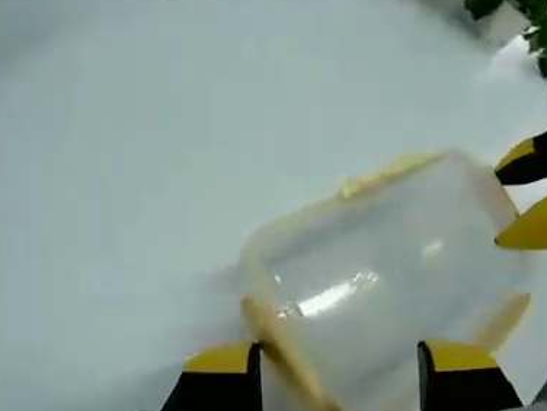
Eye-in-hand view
The camera is separated from pixel <266, 388> by one hundred sixty-three millimetres.
From the camera's viewpoint, the closer of pixel <252, 76> and pixel <309, 206> is pixel <309, 206>.
From the viewpoint of this photo, pixel <294, 124> is two hundred fifty-three millimetres away.
In the real scene, pixel <232, 86> and pixel <224, 220> are separated by one hundred twenty-six millimetres, point to point.
A string stretched from pixel <294, 124> to pixel <252, 76> would measure sixty-seven millimetres.
Ranking pixel <232, 86> and pixel <224, 220> by depth, the farther comes out as pixel <232, 86>.
Relative to the camera, pixel <108, 130> sits at a depth of two hundred nineteen millimetres.
